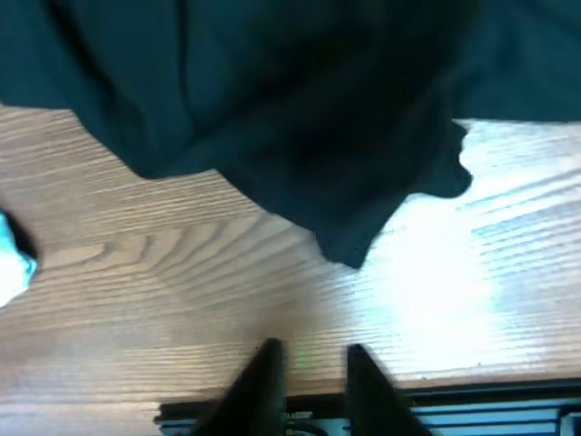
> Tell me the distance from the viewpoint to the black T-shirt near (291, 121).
0.231 metres
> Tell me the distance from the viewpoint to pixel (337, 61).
0.211 metres
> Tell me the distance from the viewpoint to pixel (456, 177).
0.233 metres
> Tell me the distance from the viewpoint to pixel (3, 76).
0.242 metres
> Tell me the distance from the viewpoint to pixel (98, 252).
0.322 metres
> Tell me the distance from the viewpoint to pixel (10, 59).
0.237 metres
